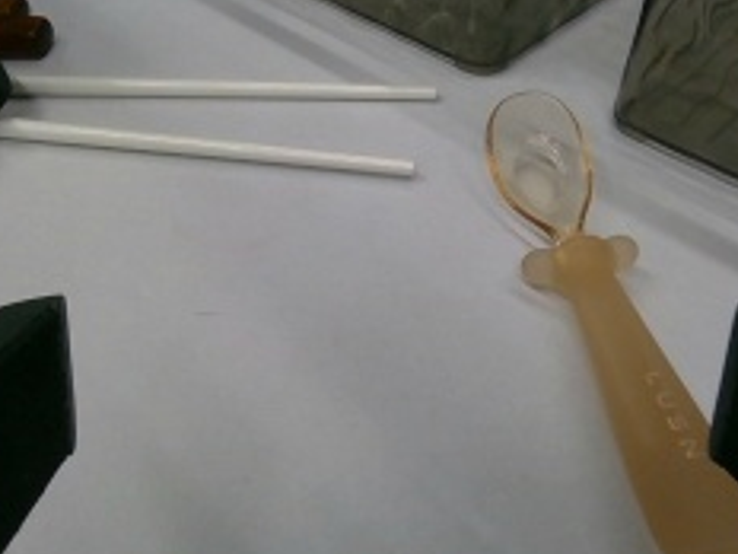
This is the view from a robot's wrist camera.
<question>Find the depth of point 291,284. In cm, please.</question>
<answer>17.3 centimeters</answer>
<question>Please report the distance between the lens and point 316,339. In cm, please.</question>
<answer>16.2 centimeters</answer>
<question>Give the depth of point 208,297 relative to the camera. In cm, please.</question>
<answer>17.0 centimeters</answer>
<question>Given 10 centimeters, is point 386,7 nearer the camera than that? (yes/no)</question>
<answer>No</answer>
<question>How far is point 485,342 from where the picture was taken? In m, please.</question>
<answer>0.161 meters</answer>
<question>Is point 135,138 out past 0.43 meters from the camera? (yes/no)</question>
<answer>No</answer>
